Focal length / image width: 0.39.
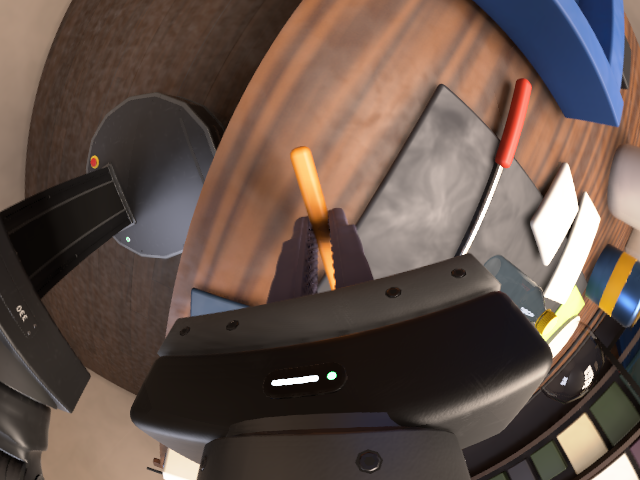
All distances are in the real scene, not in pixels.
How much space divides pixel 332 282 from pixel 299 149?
0.104m

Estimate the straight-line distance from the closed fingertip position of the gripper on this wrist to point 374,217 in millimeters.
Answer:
85

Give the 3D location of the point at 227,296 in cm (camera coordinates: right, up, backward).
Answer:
(-11.5, -7.1, -29.0)

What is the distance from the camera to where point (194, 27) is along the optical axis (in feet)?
2.110

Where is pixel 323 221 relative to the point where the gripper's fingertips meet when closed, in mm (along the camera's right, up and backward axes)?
(1, 3, 13)

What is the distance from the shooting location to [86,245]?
47.5cm

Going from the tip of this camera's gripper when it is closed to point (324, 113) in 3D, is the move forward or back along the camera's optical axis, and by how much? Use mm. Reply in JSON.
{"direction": "forward", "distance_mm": 28}

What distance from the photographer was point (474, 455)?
39.26 inches

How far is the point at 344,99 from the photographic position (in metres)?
0.209

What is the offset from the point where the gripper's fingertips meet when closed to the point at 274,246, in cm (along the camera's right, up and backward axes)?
(-5.1, -1.7, -8.2)

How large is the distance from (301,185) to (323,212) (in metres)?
0.024

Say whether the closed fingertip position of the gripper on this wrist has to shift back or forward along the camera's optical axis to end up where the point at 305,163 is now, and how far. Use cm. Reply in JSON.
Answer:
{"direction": "back", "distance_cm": 3.1}

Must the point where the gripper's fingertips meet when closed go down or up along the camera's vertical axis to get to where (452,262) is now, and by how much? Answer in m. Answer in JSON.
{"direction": "down", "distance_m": 0.017}

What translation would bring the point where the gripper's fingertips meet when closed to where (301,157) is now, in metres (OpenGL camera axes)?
(-0.014, 0.043, 0.033)

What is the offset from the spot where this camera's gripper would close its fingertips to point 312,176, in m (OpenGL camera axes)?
(-0.007, 0.032, 0.027)

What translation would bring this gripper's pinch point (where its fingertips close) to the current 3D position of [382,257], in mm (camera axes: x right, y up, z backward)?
(68, -29, -86)

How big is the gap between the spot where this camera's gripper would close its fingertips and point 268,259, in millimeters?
110

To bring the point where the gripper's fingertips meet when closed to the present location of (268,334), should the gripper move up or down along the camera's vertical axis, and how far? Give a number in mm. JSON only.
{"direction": "down", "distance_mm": 36}

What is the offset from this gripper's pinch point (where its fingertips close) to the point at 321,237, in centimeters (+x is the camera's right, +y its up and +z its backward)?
(-0.1, -0.8, 0.8)
